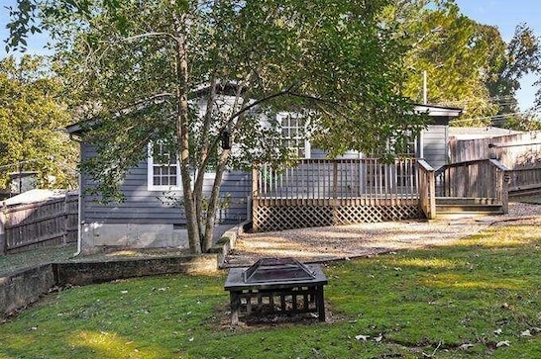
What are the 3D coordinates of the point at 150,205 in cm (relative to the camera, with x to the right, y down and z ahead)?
(-363, 78, 1465)

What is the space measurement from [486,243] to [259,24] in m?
5.64

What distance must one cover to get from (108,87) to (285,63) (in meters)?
3.26

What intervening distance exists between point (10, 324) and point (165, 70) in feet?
16.3

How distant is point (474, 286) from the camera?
236 inches

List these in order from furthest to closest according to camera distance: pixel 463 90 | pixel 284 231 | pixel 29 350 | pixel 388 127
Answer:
1. pixel 463 90
2. pixel 284 231
3. pixel 388 127
4. pixel 29 350

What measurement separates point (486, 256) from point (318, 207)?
624 cm

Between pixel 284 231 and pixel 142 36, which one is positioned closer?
pixel 142 36

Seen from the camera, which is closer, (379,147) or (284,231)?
(379,147)

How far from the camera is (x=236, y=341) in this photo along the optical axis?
4494 millimetres

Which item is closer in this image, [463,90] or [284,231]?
[284,231]

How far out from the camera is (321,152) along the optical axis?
15.0m

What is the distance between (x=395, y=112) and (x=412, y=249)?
2.93 meters

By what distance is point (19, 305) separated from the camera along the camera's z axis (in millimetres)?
6682

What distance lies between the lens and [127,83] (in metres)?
8.79

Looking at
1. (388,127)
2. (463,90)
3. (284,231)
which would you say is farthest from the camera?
(463,90)

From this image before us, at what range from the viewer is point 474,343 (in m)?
4.15

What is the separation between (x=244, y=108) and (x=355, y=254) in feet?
11.3

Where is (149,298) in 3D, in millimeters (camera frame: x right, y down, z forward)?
(-1631, 1597, 6551)

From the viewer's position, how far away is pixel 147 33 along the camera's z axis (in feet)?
27.1

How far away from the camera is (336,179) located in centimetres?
1352

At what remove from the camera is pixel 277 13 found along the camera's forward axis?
8.33 meters

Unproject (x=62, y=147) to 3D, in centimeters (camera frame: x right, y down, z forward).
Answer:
(-560, -86, 1307)
